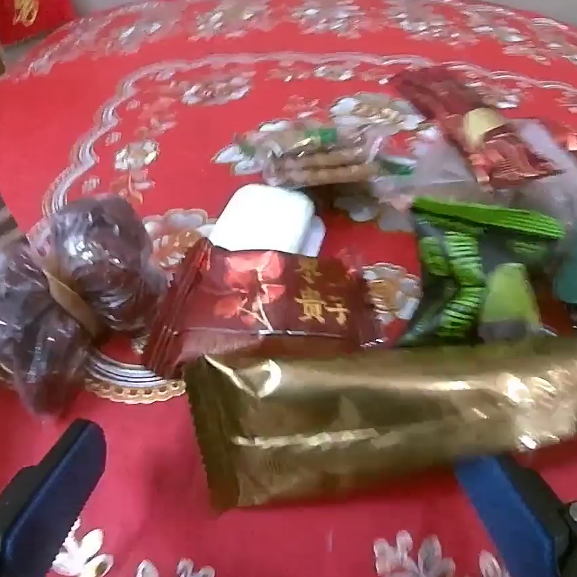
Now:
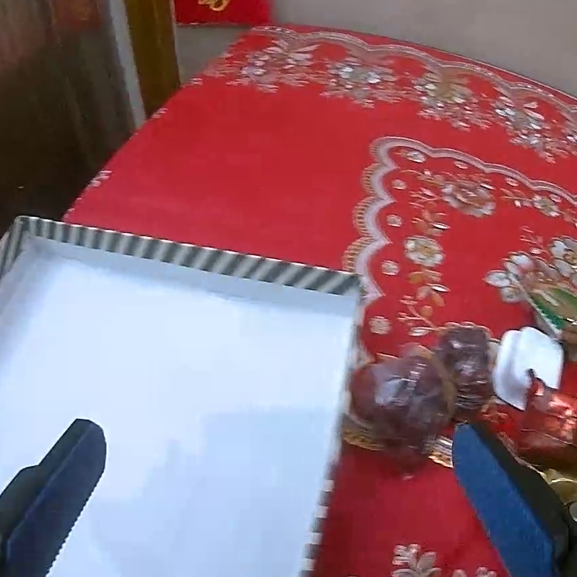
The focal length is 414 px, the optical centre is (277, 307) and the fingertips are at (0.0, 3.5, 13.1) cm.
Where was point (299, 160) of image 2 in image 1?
[43, 120]
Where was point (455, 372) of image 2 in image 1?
[62, 260]
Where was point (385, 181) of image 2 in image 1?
[120, 107]
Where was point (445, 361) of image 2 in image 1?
[56, 251]
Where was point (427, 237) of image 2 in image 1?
[145, 141]
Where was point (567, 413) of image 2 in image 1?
[254, 280]
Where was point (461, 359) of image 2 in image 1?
[63, 239]
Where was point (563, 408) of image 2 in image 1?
[246, 276]
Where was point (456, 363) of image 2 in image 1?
[63, 248]
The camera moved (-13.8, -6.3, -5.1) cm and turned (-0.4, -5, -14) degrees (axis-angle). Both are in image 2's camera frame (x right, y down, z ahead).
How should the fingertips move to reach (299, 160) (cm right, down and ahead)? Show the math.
Match in image 1: (43, 120)
Lens distortion: too large to triangulate
Estimated depth ≈ 32.1 cm
Right of the camera ≈ 1.8 cm
Down from the camera ≈ -12.0 cm
From the fingertips = (right, down, depth) - fingertips = (1.8, -12.0, 32.1) - (0.0, 3.5, 13.1) = (1.8, -15.5, 19.0) cm
Between the fingers? no
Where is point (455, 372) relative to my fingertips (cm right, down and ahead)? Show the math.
Match in image 1: (62, 260)
Lens distortion: too large to triangulate
Estimated depth ≈ 17.9 cm
Right of the camera ≈ 8.3 cm
Down from the camera ≈ 3.0 cm
From the fingertips = (right, down, depth) - fingertips = (8.3, 3.0, 17.9) - (0.0, 3.5, 13.1) = (8.3, -0.5, 4.8) cm
Between the fingers? no
